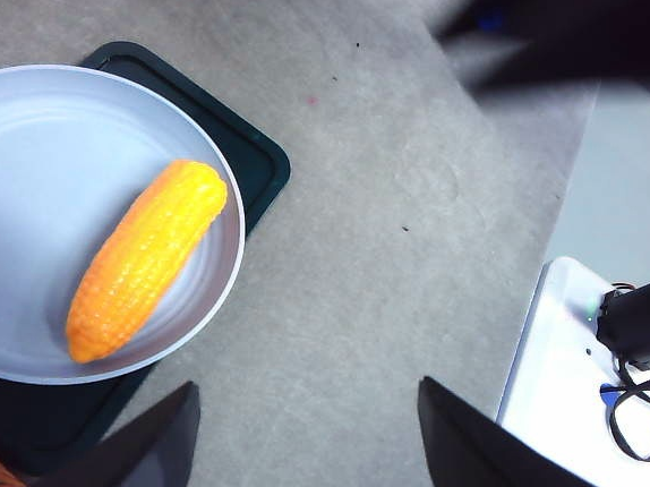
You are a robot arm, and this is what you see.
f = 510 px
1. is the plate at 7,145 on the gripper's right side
no
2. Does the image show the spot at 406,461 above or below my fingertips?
below
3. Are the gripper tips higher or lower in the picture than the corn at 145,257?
lower
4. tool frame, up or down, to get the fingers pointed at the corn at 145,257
down
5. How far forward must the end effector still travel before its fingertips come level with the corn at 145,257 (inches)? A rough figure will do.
7 inches
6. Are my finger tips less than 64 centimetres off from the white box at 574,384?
yes
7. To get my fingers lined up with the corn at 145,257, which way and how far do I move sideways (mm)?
left: 94 millimetres
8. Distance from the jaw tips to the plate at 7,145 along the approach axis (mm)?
227 millimetres
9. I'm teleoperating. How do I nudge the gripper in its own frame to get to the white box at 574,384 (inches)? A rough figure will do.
right: 9 inches, down: 7 inches, forward: 10 inches
